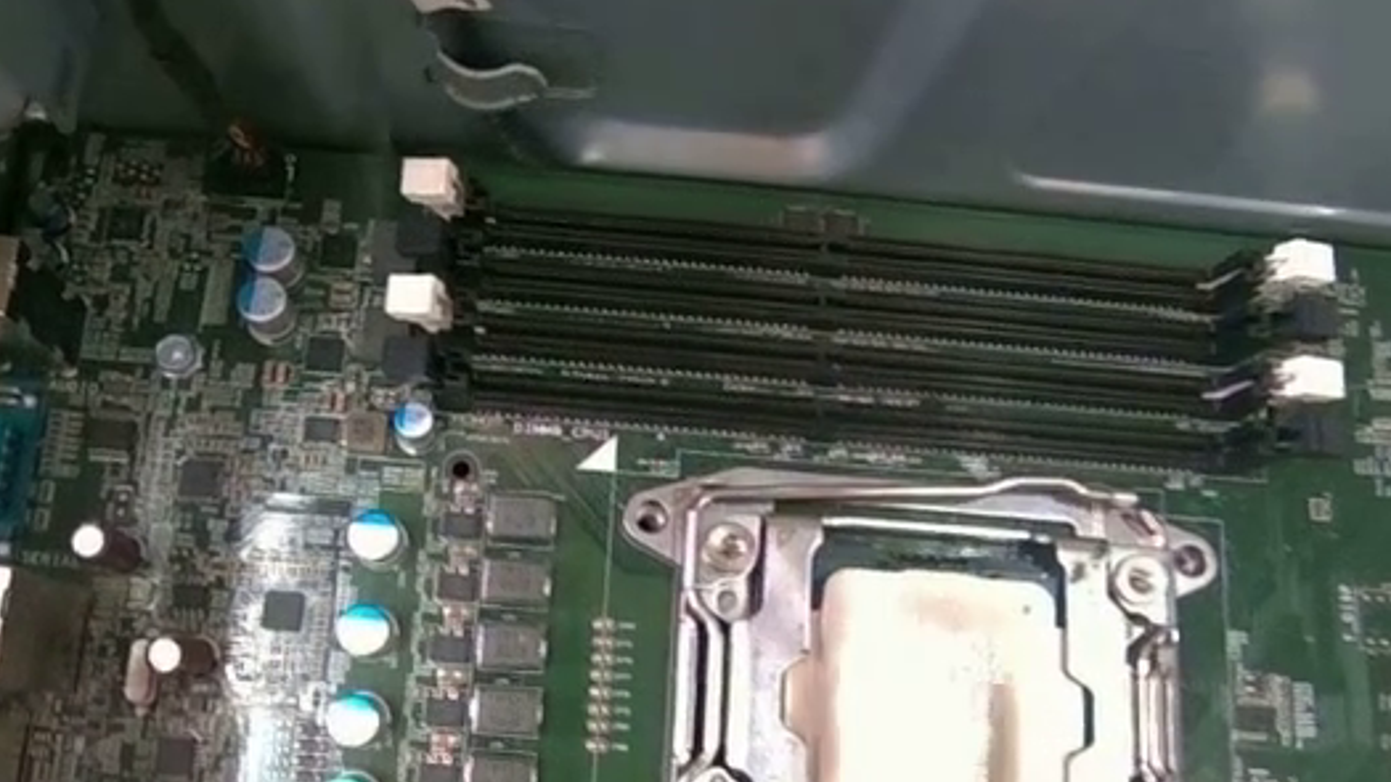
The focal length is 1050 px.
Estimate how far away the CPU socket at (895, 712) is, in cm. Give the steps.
Physical span ≈ 8.4 cm
Opposite edges: (670, 705), (1178, 723)
Apparent span = sqrt((1178 - 670)^2 + (723 - 705)^2) = 508 px
Distance = focal length * physical span / apparent span = 1050 * 8.4 / 508 = 17.4 cm
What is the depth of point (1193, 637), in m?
0.180
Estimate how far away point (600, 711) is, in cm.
17.2
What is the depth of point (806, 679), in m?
0.168
